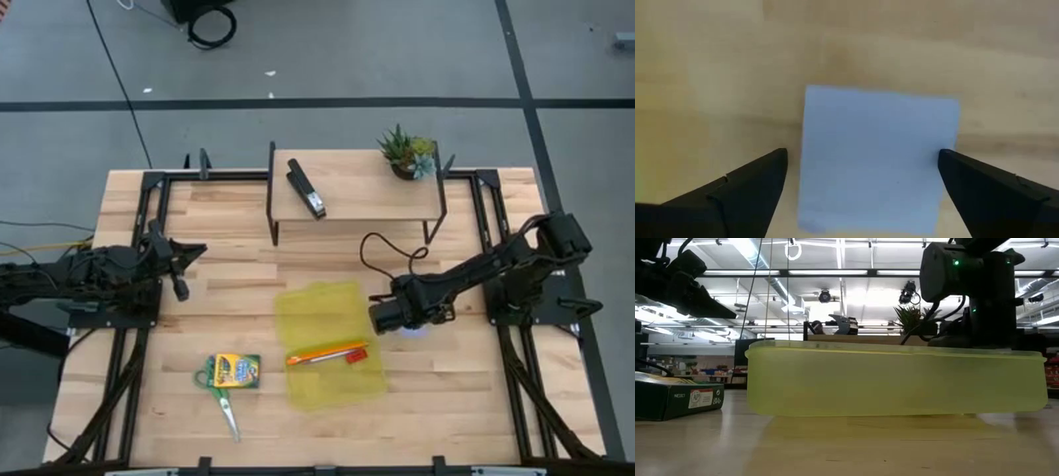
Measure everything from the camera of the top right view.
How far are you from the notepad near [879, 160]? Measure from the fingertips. Roughly 0.8 centimeters.
